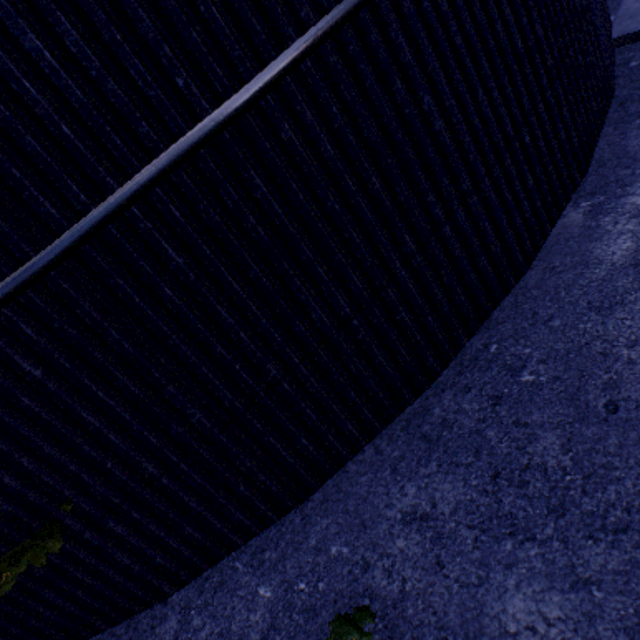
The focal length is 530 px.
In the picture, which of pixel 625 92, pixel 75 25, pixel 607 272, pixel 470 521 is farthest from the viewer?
pixel 625 92

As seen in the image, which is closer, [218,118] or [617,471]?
[218,118]

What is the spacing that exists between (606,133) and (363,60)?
373 centimetres

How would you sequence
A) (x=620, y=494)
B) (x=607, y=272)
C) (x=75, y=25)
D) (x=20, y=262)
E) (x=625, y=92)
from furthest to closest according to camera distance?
1. (x=625, y=92)
2. (x=607, y=272)
3. (x=620, y=494)
4. (x=20, y=262)
5. (x=75, y=25)

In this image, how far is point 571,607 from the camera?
335cm

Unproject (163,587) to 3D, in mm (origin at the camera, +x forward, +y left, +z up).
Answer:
(4596, 1364, -2258)

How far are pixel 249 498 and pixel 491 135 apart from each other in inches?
142

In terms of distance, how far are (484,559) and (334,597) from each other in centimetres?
109

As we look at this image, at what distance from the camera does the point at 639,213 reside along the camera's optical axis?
5.06m

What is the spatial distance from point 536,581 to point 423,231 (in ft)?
8.02

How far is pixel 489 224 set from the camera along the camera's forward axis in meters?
4.75

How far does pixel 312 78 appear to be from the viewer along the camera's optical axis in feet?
11.0

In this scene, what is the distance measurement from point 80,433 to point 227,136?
2.26 metres

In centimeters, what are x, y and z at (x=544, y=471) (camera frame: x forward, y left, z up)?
(392, -148, -100)

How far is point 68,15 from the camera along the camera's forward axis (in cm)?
252

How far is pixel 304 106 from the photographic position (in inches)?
133

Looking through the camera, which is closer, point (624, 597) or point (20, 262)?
point (20, 262)

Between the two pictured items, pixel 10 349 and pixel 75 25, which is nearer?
pixel 75 25

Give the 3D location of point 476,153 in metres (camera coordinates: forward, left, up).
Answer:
(4.43, -1.25, 1.38)

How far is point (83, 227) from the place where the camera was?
2939 mm

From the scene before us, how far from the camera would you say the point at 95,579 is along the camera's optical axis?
4.34 meters

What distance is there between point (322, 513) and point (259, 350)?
1.56 m

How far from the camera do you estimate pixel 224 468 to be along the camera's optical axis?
4193mm
